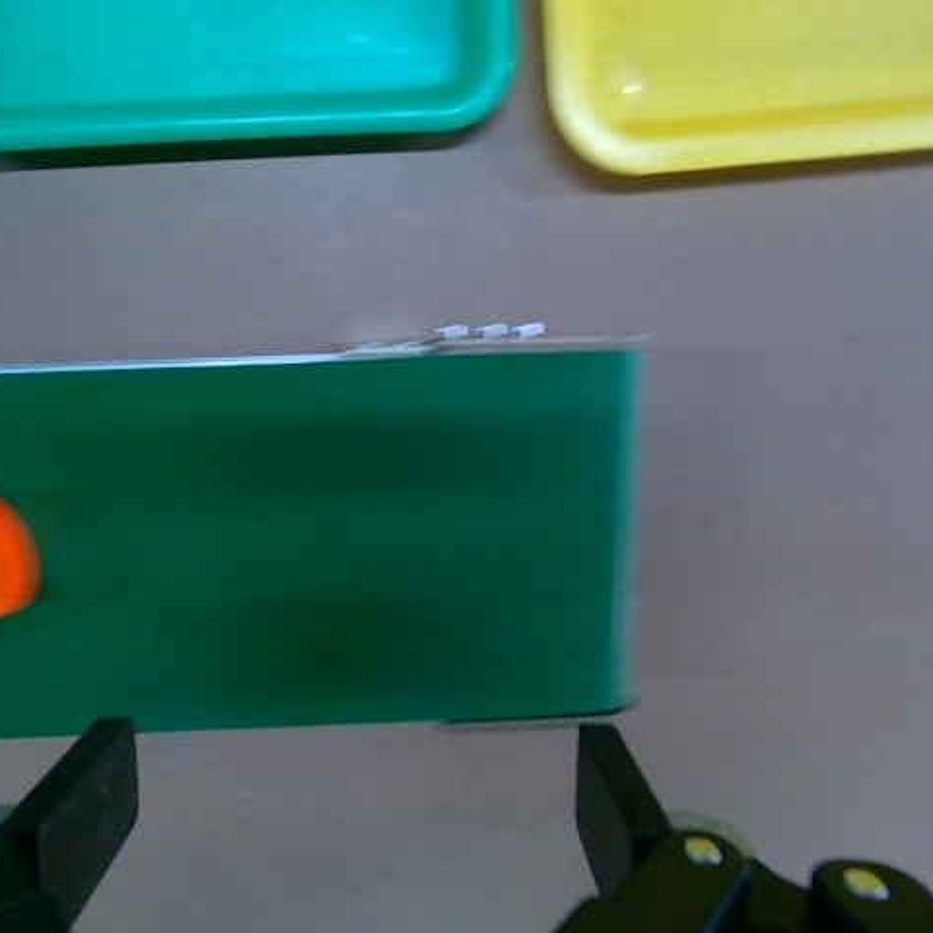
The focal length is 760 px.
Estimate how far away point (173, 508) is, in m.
0.285
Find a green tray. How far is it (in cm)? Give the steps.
Location: (302, 539)
Endpoints: (206, 362), (218, 725)
Apparent size = √((218 - 206)² + (725 - 362)²) = 363 px
Physical size ≈ 14.6 cm
Distance = focal length · physical size / apparent size = 760 · 14.6 / 363 = 30.6 cm
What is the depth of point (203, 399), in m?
0.276
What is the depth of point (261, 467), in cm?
28.3
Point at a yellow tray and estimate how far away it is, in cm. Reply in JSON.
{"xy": [683, 86], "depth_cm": 32.2}
